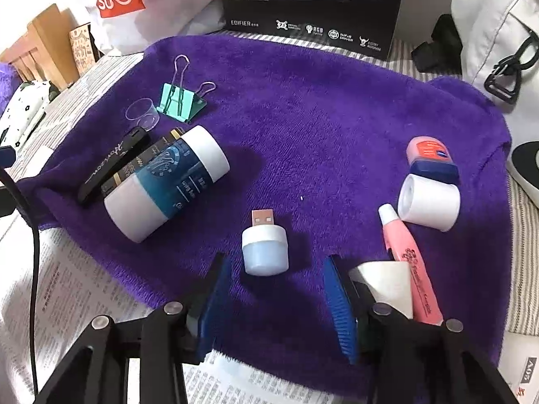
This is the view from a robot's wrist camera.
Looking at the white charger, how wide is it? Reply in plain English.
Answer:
I'd put it at 2.2 centimeters.
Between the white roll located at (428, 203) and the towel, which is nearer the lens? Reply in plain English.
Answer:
The nearer one is the white roll.
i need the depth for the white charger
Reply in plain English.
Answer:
I'd estimate 11.7 centimeters.
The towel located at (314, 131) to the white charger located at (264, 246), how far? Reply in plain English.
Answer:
Somewhere around 9.8 centimeters.
